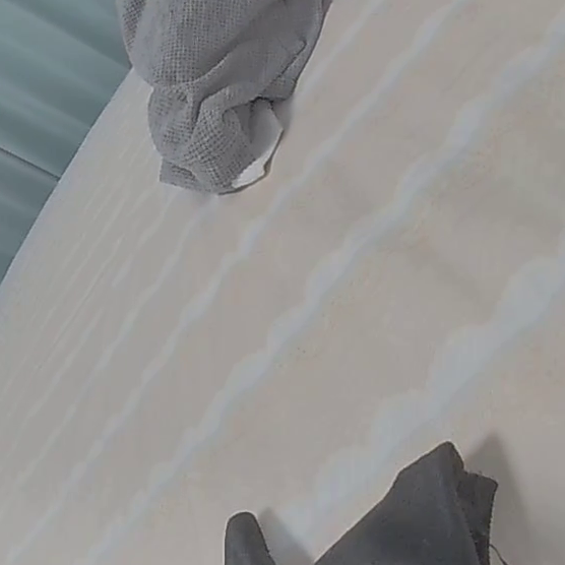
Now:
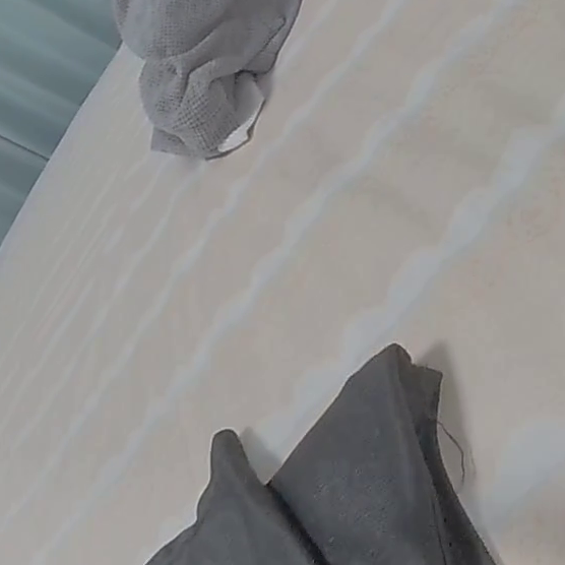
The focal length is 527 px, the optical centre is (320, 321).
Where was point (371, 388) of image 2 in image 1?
[420, 492]
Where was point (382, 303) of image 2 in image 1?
[421, 387]
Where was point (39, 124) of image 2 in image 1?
[48, 140]
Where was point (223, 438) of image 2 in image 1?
[240, 522]
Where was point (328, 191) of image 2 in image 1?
[356, 245]
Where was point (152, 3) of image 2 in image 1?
[161, 24]
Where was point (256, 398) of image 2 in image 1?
[274, 479]
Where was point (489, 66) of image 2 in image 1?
[547, 107]
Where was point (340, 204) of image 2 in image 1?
[371, 262]
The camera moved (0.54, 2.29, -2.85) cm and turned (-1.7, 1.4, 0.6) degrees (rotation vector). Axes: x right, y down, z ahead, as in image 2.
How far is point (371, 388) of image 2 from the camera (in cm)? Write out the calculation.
Same point in image 1: (420, 492)
Lens distortion: too large to triangulate
Depth: about 16.6 cm
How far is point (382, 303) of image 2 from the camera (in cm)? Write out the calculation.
Same point in image 1: (421, 387)
Lens distortion: small
Without the rotation = (421, 387) rotated by (1.7, -1.4, -0.6) degrees = (408, 370)
Parallax in y = 370 - 303 = 67 px
Pixels from centre = 370 - 321 = 49 px
Depth = (focal length * move down - pixels from centre * move ahead) / parallax = (527 * 2.29 - 49 * (-2.85)) / 67 = (1206.83 - (-139.65)) / 67 = 1346.48 / 67 = 20.1 cm
